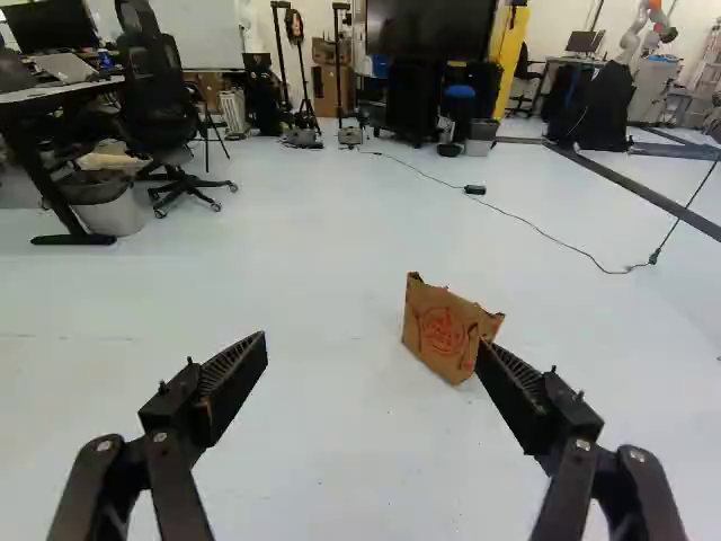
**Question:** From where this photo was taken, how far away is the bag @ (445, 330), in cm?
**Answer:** Approximately 101.5 cm.

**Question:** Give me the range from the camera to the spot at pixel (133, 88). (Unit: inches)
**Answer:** Approximately 55.3 in.

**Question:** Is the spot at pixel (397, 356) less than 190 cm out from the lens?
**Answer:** Yep.

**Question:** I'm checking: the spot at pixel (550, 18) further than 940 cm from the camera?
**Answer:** Nope.

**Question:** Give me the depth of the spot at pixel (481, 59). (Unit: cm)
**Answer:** Approximately 230.3 cm.

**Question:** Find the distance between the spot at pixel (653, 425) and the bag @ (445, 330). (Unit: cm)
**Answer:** Approximately 83.0 cm.

